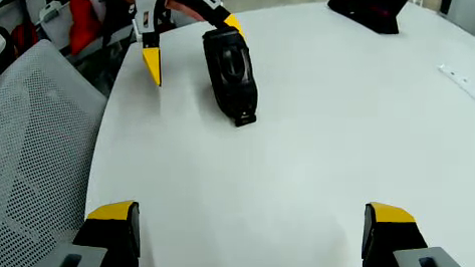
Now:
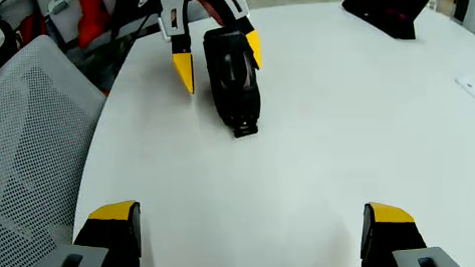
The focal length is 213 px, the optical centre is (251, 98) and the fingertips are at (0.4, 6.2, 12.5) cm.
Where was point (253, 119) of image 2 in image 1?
[251, 109]
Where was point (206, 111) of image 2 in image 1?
[206, 106]
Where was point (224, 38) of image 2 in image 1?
[222, 38]
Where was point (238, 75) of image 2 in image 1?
[237, 70]
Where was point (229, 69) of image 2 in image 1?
[230, 65]
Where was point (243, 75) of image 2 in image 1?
[242, 70]
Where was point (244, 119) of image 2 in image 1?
[243, 110]
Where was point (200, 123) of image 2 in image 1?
[201, 117]
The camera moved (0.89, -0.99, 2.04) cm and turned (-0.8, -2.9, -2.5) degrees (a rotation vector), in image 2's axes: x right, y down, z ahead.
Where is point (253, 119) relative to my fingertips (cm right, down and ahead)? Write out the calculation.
Match in image 1: (251, 109)
Lens distortion: too large to triangulate
Depth ~ 20.9 cm
Right of the camera = (x - centre x) * depth / focal length = (253 - 251) * 20.9 / 213 = 0.2 cm
Down from the camera = (y - centre y) * depth / focal length = (119 - 98) * 20.9 / 213 = 2.1 cm
From the fingertips = (right, down, depth) - fingertips = (0.2, 2.1, 20.9) - (0.4, 6.2, 12.5) = (-0.2, -4.1, 8.4) cm
Between the fingers? no
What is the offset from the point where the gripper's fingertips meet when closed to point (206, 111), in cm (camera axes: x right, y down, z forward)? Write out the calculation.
Match in image 1: (206, 106)
Lens distortion: small
Corrected for the turn = (206, 106) rotated by (0.8, 2.9, 2.5) degrees = (217, 101)
Parallax in x = 217 - 206 = 11 px
Pixels from centre = 217 - 251 = -34 px
Depth = (focal length * move right - pixels from centre * move ahead) / parallax = (213 * 0.89 - (-34) * 2.04) / 11 = (189.57 - (-69.36)) / 11 = 258.93 / 11 = 23.5 cm
Right of the camera ~ -5.1 cm
Down from the camera ~ 1.5 cm
From the fingertips = (right, down, depth) - fingertips = (-5.1, 1.5, 23.5) - (0.4, 6.2, 12.5) = (-5.5, -4.7, 11.0) cm
Between the fingers? no
